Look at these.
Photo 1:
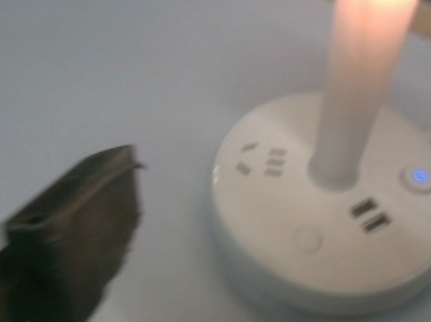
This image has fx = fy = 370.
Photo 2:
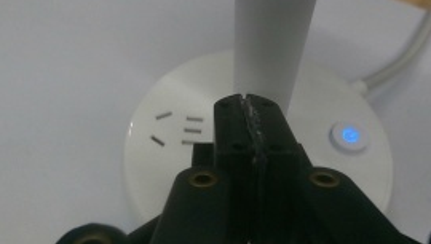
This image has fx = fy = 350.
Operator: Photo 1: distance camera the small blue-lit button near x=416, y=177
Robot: 16.0 centimetres
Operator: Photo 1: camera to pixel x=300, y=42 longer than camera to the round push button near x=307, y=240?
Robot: yes
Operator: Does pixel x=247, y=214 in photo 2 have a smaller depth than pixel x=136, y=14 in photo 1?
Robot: yes
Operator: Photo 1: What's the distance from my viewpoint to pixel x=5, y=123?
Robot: 25.0 centimetres
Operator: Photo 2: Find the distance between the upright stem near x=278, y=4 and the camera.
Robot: 8.8 centimetres
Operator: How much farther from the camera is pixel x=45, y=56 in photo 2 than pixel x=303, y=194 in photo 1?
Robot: 6.2 centimetres
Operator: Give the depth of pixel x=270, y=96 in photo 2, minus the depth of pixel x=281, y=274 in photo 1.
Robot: -4.4 centimetres
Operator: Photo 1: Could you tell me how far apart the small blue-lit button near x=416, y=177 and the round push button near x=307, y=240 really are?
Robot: 6.1 centimetres
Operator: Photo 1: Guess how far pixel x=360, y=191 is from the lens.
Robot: 16.1 centimetres
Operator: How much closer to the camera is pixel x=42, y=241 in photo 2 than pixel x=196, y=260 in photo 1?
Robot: 2.6 centimetres
